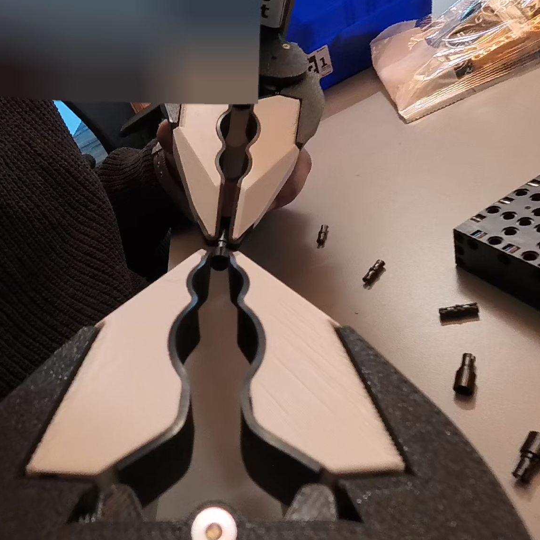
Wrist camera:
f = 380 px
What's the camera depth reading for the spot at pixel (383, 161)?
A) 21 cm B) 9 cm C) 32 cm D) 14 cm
C
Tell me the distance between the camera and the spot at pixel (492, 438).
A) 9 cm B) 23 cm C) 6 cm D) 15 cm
D
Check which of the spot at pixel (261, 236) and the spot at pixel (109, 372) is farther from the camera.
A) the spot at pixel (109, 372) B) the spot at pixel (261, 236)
B
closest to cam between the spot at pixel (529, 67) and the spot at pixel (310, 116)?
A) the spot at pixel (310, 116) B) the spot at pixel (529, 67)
A
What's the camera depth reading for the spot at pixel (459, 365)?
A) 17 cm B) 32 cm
A
